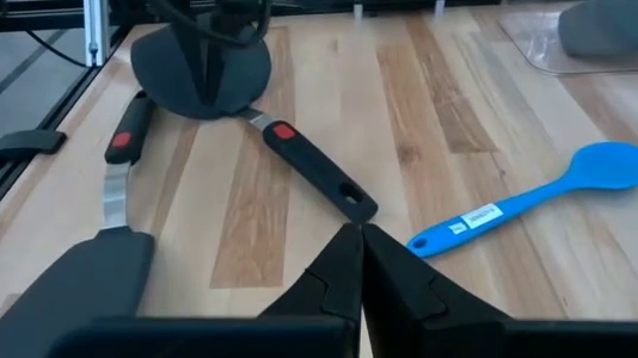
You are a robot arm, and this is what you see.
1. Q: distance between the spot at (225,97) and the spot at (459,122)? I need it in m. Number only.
0.217
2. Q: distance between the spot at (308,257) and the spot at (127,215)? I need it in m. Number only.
0.137
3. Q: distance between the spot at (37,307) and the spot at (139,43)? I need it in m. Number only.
0.245
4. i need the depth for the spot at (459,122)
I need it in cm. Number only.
34.4
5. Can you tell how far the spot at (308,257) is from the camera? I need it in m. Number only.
0.257
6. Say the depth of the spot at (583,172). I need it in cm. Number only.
27.6
